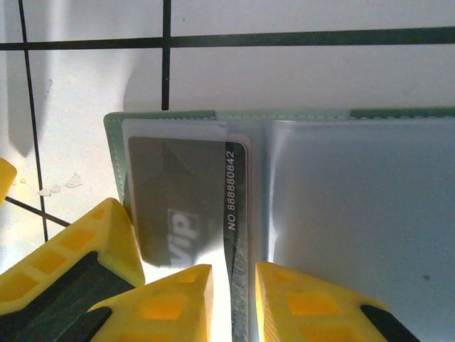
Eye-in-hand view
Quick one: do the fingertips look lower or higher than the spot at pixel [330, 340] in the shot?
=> higher
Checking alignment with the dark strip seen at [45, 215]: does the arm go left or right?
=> left
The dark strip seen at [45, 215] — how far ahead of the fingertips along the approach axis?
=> 8.0 centimeters
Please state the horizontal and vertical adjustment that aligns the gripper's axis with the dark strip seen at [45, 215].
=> left 12.0 centimeters, down 3.1 centimeters
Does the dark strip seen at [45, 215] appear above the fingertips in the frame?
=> yes
